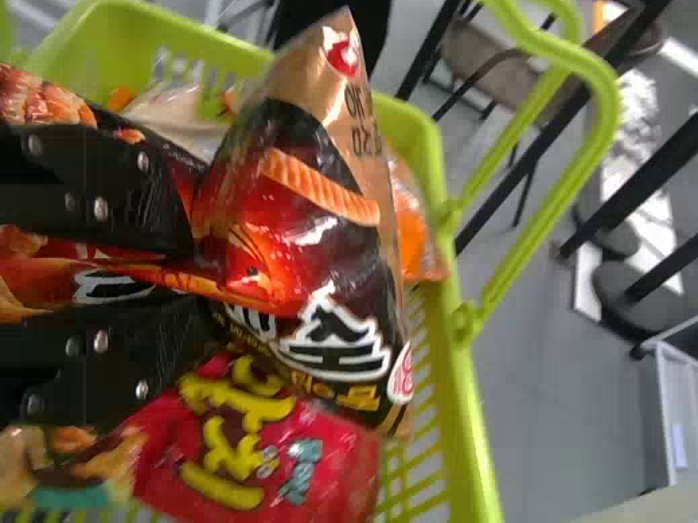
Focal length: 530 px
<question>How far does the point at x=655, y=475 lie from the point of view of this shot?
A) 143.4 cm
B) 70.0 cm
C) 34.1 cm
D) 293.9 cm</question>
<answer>A</answer>
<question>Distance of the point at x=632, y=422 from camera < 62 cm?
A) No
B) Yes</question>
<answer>A</answer>
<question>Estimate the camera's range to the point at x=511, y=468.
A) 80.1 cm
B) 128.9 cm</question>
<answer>B</answer>
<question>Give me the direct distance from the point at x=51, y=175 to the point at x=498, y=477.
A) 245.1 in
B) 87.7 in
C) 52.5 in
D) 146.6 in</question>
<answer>C</answer>
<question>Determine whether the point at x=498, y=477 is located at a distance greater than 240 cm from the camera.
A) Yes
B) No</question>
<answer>B</answer>
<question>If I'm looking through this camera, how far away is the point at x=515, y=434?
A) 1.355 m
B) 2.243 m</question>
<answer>A</answer>
